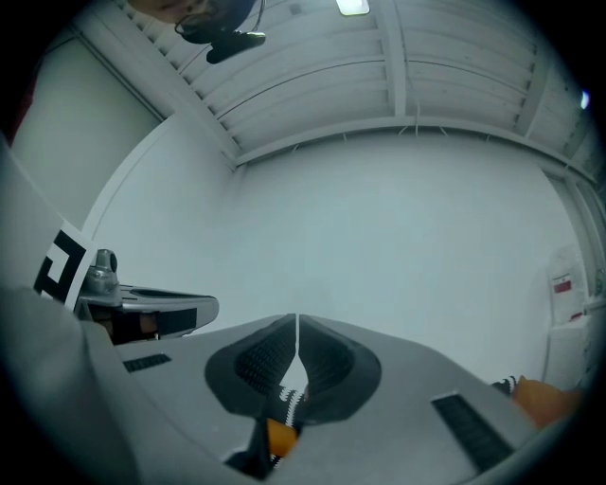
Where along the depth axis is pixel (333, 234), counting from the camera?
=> 36.2 inches
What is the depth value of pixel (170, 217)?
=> 38.8 inches
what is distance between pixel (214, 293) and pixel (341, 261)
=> 41.2 inches
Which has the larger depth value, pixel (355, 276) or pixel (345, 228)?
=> Pixel (345, 228)
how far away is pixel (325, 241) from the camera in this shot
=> 36.2 inches
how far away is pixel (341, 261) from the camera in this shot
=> 32.6 inches
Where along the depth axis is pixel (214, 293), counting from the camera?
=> 41.7 inches
